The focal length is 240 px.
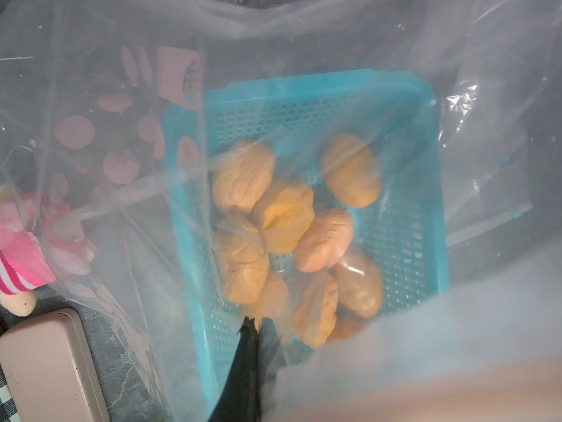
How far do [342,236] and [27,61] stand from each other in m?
0.39

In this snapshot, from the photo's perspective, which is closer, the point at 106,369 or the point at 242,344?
the point at 242,344

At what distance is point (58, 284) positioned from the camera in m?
0.26

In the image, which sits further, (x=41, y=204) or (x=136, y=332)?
(x=136, y=332)

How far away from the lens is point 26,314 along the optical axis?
0.776 feet

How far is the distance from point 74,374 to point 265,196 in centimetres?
28.7

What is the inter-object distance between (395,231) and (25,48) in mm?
467

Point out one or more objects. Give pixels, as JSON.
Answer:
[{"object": "basket", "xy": [324, 95]}]

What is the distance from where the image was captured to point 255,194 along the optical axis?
0.26 m

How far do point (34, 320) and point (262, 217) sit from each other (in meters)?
0.28

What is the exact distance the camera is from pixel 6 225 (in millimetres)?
222

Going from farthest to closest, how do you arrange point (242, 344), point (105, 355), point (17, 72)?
point (105, 355), point (17, 72), point (242, 344)

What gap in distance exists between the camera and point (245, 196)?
0.26 m

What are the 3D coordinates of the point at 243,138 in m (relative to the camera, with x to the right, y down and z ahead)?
(-0.045, -0.079, 0.268)

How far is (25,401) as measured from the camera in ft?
0.79

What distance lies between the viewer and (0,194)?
8.84 inches

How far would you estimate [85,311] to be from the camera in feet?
0.89

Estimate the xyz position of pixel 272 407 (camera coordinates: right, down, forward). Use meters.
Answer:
(-0.003, 0.050, 0.067)
